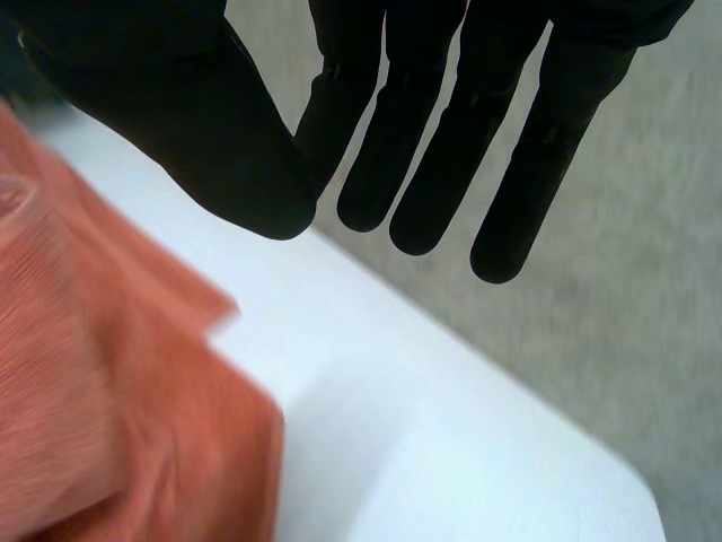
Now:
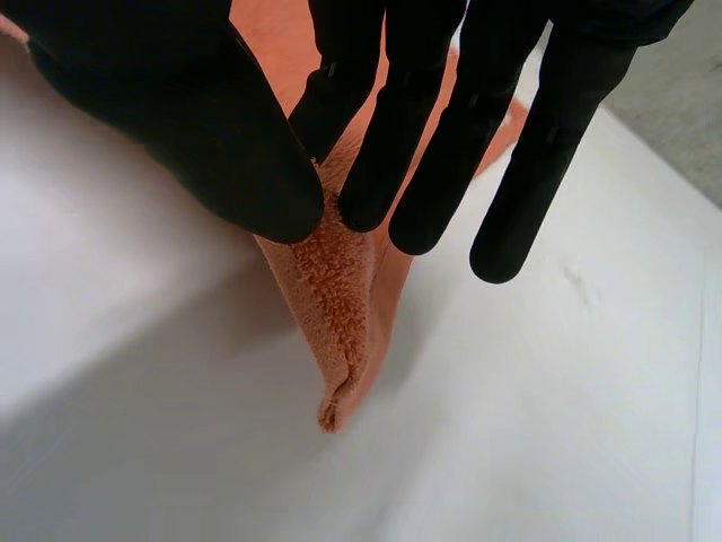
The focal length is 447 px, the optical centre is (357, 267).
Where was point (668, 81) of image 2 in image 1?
[525, 347]
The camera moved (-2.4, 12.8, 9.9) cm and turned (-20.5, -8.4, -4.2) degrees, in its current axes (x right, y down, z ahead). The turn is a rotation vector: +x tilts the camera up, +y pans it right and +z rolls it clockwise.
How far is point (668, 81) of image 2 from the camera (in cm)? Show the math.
In image 1: (525, 347)
Lens distortion: small
Corrected for the turn = (525, 347) rotated by (20.5, 8.4, 4.2) degrees = (603, 201)
Shift in y = 201 − 81 = 120 px
Pixels from centre = 201 − 267 = -66 px
Depth = (focal length × move down − pixels from centre × move ahead) ÷ shift = (447 × 12.8 − (-66) × 9.9) ÷ 120 = (5721.6 − (-653.4)) ÷ 120 = 6375 ÷ 120 = 53.1 cm
